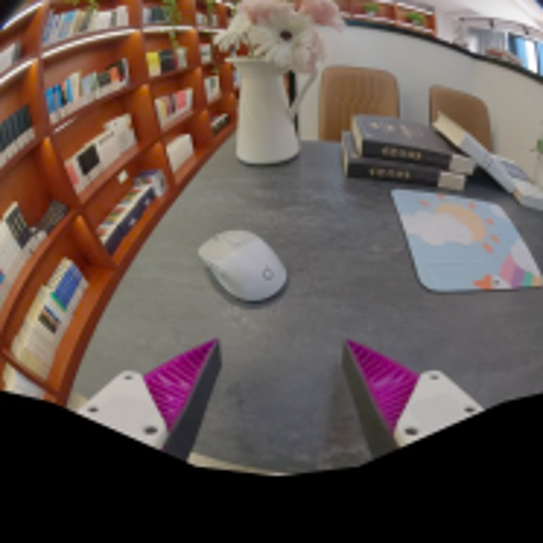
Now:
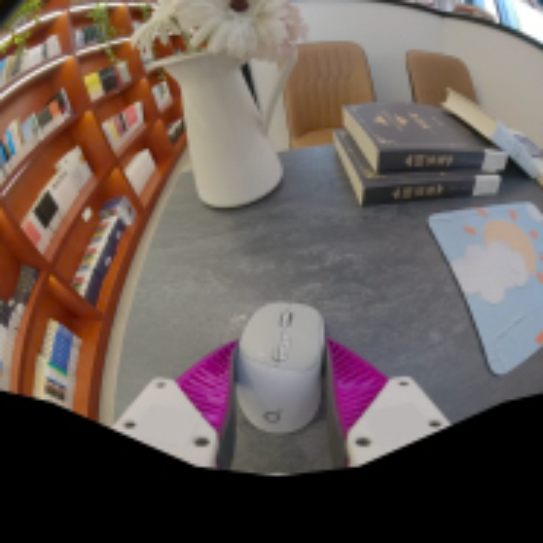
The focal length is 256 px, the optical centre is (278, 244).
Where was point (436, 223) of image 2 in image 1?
[397, 193]
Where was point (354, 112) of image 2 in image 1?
[359, 120]
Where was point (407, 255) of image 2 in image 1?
[368, 205]
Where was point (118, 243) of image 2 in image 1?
[145, 209]
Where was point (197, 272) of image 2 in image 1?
[225, 193]
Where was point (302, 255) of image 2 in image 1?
[297, 193]
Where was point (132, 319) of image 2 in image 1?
[171, 213]
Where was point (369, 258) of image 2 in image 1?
[340, 201]
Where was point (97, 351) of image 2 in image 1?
[102, 296]
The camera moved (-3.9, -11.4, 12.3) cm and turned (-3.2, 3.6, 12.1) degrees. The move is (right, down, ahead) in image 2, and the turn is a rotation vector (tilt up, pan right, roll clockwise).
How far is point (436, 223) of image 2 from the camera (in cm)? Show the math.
In image 1: (397, 193)
Lens distortion: too large to triangulate
Estimated depth ≈ 25.7 cm
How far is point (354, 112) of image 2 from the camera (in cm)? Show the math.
In image 1: (359, 120)
Lens distortion: too large to triangulate
Estimated depth ≈ 33.7 cm
